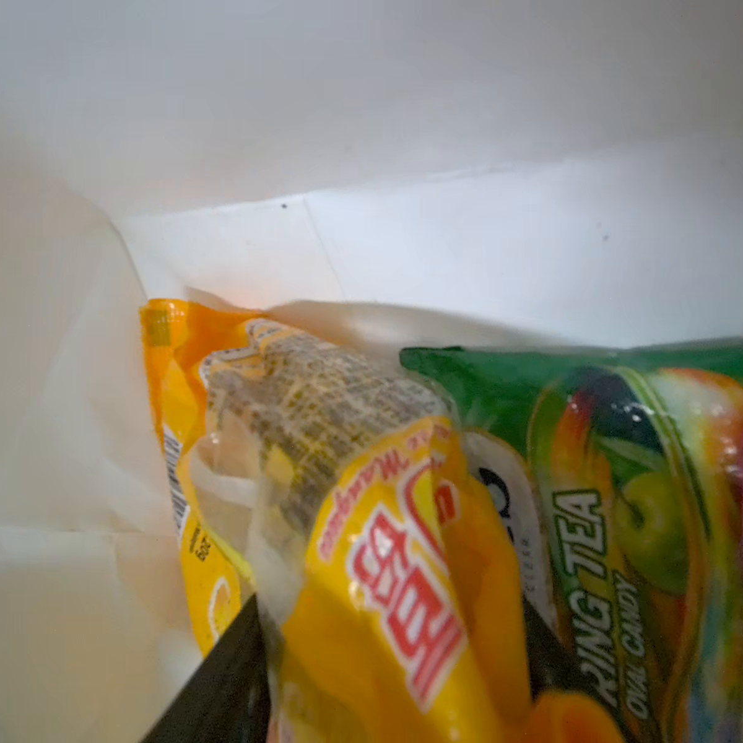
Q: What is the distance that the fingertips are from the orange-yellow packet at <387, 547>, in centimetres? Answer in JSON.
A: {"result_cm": 3.7}
